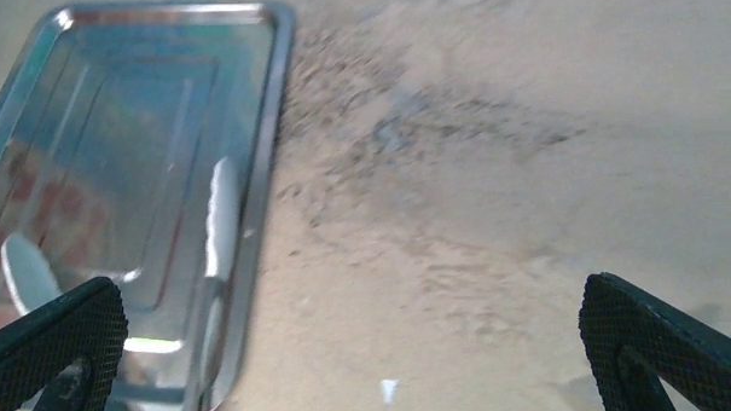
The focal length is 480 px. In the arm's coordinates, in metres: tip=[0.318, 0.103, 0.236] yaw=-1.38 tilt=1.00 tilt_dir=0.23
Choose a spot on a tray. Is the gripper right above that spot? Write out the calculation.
Tray: at (125, 98)
Where the gripper would land: (381, 371)
Gap right in the image ~ -0.220 m
Gap up in the image ~ 0.219 m
Image right, in the arm's axes = (cos(yaw), sin(yaw)) = (cos(-1.38), sin(-1.38)) = (0.190, -0.982)
Image up, in the arm's axes = (-sin(yaw), cos(yaw)) = (0.982, 0.190)
Move = gap right * image right + gap up * image up = -0.220 * (0.190, -0.982) + 0.219 * (0.982, 0.190) = (0.173, 0.258) m
Goal = tip + move = (0.318, 0.103) + (0.173, 0.258) = (0.491, 0.361) m
Length of the move = sqrt(0.173**2 + 0.258**2) = 0.311 m
Lined up (within 0.02 m)? 0.311 >= 0.02, so no
